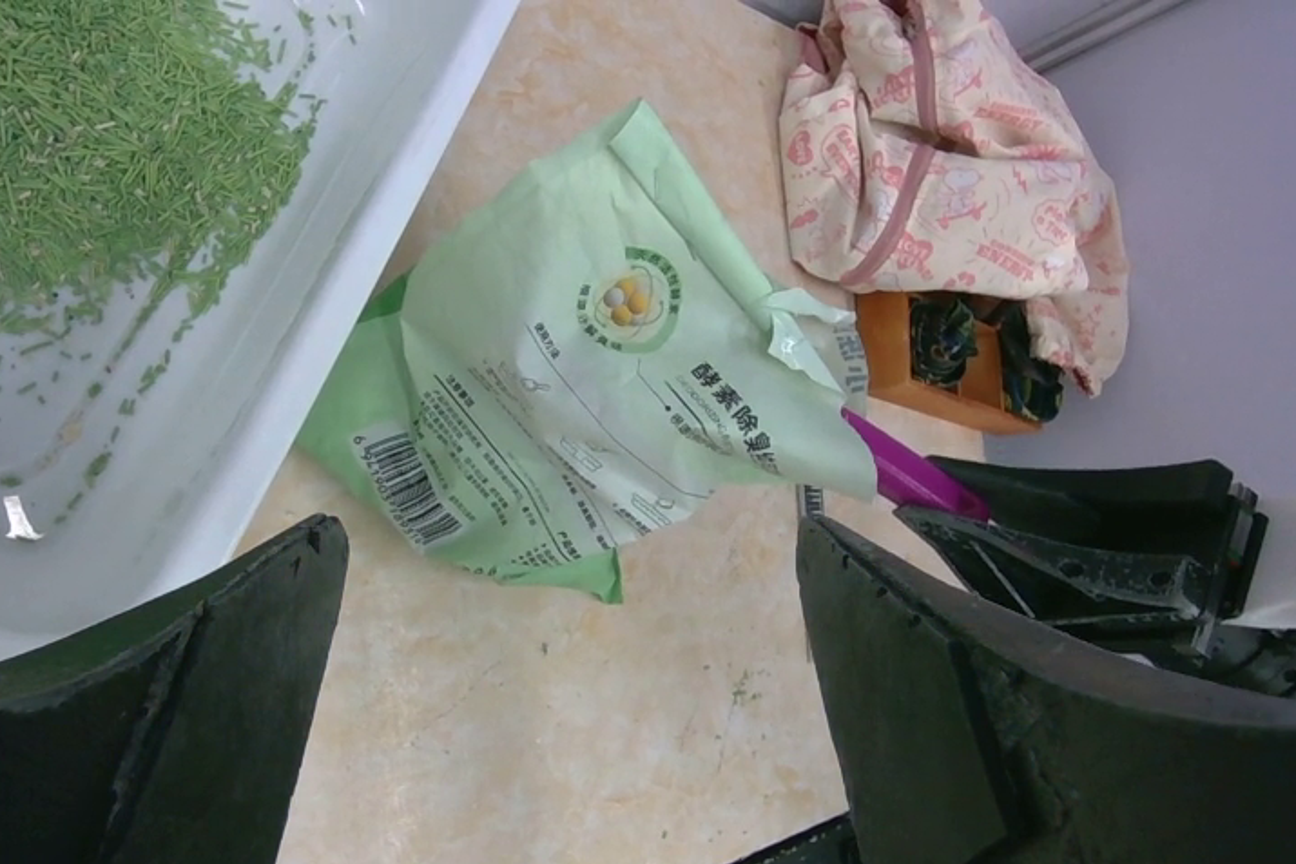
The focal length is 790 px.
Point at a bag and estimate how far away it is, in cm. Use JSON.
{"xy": [559, 390], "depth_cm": 33.7}
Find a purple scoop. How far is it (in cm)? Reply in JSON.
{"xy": [910, 480], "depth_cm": 38.0}
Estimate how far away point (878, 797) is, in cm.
11.0
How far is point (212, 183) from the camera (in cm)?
39.6
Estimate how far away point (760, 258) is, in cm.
66.4
